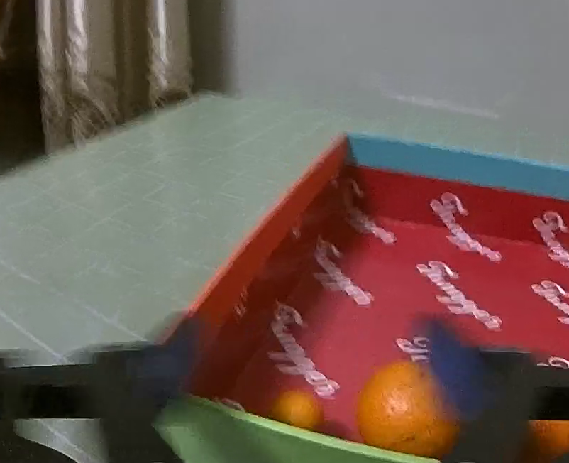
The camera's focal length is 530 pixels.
Question: Compute the depth of point [360, 187] in camera coordinates.
a. 13.8in b. 9.6in
Answer: a

Question: Point [416, 384] is how far from the camera?
a. 6.8in b. 10.1in
Answer: a

Question: How far from point [360, 187] is point [555, 245]?
a. 5.4in b. 7.9in c. 11.5in d. 3.7in
Answer: a

Question: Can you tell how far point [9, 99] is from the camera?
a. 27.5in b. 51.5in c. 96.4in
Answer: a

Question: distance from camera to point [533, 169]?
a. 6.4in b. 40.5in c. 21.9in d. 11.9in
Answer: d

